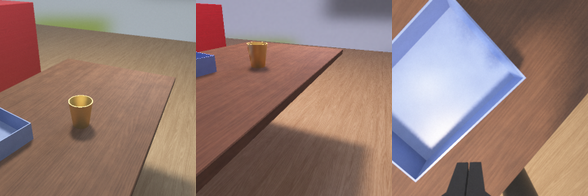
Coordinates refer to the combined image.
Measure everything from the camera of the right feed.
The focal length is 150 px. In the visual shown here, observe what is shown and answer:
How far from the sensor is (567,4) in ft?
0.915

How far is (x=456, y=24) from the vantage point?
0.264 meters

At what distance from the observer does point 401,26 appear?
0.259 meters

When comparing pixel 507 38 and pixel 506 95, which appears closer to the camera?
pixel 506 95

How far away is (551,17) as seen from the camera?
28.0 cm

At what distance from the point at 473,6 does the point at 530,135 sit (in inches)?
10.47

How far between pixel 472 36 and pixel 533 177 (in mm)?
1045

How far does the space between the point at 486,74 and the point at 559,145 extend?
926mm

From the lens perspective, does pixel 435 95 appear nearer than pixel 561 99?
Yes

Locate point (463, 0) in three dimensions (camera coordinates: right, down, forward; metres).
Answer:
(-0.046, -0.170, 0.262)

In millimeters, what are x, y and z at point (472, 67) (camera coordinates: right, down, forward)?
(-33, -56, 279)

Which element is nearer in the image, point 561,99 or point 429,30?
point 429,30

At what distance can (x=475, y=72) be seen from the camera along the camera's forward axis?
281 millimetres

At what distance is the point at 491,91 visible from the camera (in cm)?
28.9

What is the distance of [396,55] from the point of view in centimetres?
24.1

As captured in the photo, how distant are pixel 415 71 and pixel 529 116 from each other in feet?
0.767

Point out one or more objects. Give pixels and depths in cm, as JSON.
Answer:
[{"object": "bin", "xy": [430, 87], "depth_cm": 27.8}]

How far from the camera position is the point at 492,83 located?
28.7cm
